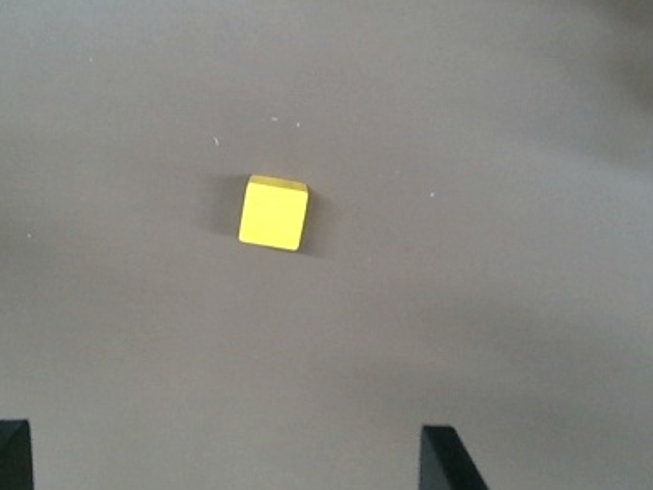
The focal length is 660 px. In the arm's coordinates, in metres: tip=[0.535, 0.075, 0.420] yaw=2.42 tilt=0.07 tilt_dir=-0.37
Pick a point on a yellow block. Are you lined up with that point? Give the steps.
Yellow block: at (274, 210)
Where the gripper would land: (289, 208)
Error right in the image ≈ -0.012 m
Error up in the image ≈ -0.003 m
Image right, in the arm's axes = (cos(yaw), sin(yaw)) = (cos(2.42), sin(2.42)) = (-0.751, 0.661)
Image up, in the arm's axes = (-sin(yaw), cos(yaw)) = (-0.661, -0.751)
Move = error right · image right + error up · image up = -0.012 · (-0.751, 0.661) + (-0.003) · (-0.661, -0.751) = (0.011, -0.006) m
Target = tip + move = (0.535, 0.075) + (0.011, -0.006) = (0.546, 0.069) m
Length of the move = √(0.011² + (-0.006)²) = 0.013 m
Lined up (within 0.02 m)? 0.013 < 0.02, so yes
